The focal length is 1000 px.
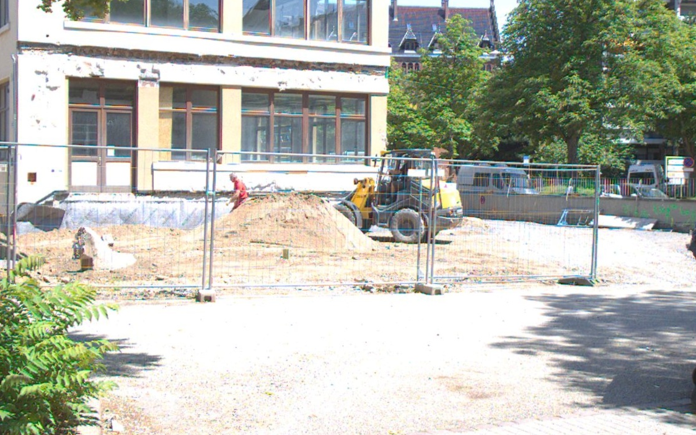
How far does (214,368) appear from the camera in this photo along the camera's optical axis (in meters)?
8.77

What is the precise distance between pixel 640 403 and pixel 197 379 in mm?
3514

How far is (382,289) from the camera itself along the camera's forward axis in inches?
615

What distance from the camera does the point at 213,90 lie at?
3431 centimetres

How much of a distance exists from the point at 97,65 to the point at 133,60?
48.2 inches

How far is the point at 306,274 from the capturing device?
17811mm

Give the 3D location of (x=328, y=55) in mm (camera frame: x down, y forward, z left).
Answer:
(-5587, 36072, 700)

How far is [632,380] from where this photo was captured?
8.33m

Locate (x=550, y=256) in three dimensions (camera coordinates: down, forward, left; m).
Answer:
(0.90, 23.90, -4.84)

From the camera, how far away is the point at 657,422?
6.87m

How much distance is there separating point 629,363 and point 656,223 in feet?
96.5

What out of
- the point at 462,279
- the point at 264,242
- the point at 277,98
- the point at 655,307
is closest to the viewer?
the point at 655,307

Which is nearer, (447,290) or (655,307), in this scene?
(655,307)

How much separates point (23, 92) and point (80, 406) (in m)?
27.0

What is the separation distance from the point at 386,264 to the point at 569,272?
369 cm

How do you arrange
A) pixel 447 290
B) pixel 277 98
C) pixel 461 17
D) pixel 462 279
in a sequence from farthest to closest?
pixel 461 17 → pixel 277 98 → pixel 462 279 → pixel 447 290

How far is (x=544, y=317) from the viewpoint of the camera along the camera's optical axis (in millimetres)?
12580

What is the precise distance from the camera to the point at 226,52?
3416cm

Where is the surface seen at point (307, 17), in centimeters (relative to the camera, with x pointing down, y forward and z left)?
(-684, 3582, 144)

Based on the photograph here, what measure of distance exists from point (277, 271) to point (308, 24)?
18.9 m

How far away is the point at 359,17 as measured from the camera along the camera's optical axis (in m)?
38.8

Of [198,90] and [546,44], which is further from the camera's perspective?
[546,44]
